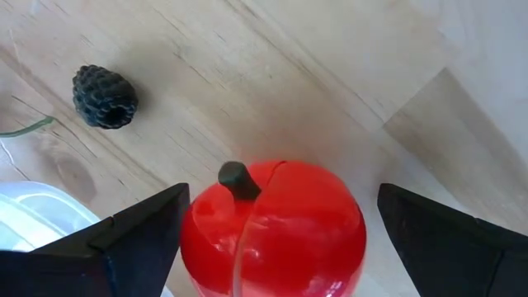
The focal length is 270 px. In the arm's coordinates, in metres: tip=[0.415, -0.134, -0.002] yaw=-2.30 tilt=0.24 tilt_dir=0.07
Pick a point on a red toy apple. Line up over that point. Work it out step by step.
Red toy apple: pixel (274, 233)
Going straight down, the gripper lands at: (290, 197)
Error right in the picture ≈ -0.001 m
Error up in the picture ≈ 0.003 m
Picture right, in the arm's axes = (cos(yaw), sin(yaw)) = (cos(-2.30), sin(-2.30)) = (-0.666, -0.746)
Picture up, in the arm's axes = (-sin(yaw), cos(yaw)) = (0.746, -0.666)
Move = error right × picture right + error up × picture up = -0.001 × (-0.666, -0.746) + 0.003 × (0.746, -0.666) = (0.003, -0.001) m
Goal = tip + move = (0.415, -0.134) + (0.003, -0.001) = (0.418, -0.135) m
Length of the move = √(0.003² + (-0.001)²) = 0.003 m
Lined up before moving (within 0.02 m)? 0.003 < 0.02, so yes
